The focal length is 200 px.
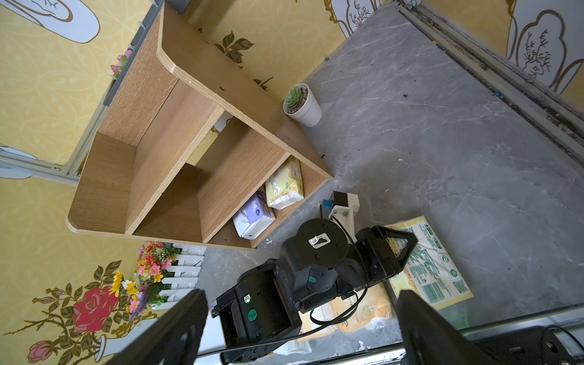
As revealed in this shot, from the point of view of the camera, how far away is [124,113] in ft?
1.579

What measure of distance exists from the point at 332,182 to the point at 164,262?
582 mm

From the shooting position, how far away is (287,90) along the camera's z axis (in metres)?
0.738

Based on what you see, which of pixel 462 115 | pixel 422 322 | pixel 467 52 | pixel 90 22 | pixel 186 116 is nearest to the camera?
pixel 422 322

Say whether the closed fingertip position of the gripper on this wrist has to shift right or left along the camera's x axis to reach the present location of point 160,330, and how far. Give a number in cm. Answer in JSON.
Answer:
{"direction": "left", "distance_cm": 4.7}

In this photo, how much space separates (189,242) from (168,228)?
0.176 feet

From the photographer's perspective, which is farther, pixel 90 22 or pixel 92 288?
pixel 92 288

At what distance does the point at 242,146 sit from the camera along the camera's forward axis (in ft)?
1.634

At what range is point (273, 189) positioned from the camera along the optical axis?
0.526 m

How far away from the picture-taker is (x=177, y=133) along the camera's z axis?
0.361m

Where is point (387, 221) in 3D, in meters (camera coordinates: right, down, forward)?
(0.182, 0.071, 0.418)

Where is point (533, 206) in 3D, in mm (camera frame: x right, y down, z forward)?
(351, 32, 304)

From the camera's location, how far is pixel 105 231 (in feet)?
1.195

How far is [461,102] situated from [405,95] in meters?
0.111

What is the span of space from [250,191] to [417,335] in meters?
0.390

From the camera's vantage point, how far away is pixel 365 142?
0.499 m

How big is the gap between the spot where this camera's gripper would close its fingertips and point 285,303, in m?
0.171

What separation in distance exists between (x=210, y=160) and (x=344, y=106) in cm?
39.9

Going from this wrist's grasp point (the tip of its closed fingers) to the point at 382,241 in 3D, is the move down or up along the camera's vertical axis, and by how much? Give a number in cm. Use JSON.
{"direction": "down", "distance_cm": 2.6}

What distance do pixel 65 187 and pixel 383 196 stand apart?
1077mm

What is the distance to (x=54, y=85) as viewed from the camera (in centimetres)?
57.3

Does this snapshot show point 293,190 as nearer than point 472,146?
No

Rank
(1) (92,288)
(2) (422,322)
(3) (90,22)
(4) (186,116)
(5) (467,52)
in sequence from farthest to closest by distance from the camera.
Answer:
(1) (92,288) > (3) (90,22) > (5) (467,52) > (4) (186,116) > (2) (422,322)

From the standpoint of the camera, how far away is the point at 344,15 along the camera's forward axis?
0.624 meters

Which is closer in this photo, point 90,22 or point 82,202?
point 82,202

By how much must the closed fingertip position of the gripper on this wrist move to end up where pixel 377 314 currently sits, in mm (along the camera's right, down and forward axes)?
(130, 152, 246)

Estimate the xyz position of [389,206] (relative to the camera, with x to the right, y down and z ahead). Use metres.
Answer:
(0.188, 0.044, 0.424)
